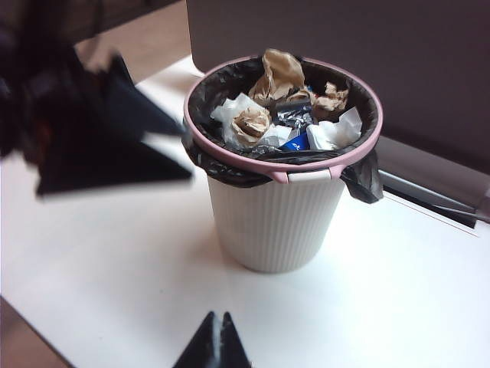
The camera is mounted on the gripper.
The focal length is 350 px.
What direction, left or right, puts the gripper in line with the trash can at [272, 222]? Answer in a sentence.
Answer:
I'm going with right.
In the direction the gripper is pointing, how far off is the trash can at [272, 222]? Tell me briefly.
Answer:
Something like 0.293m.
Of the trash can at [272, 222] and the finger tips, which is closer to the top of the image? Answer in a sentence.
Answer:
The trash can at [272, 222] is closer to the top edge than the finger tips.
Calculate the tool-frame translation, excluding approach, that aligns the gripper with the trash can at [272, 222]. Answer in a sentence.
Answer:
You'd move 0.033m to the right and 0.196m down.
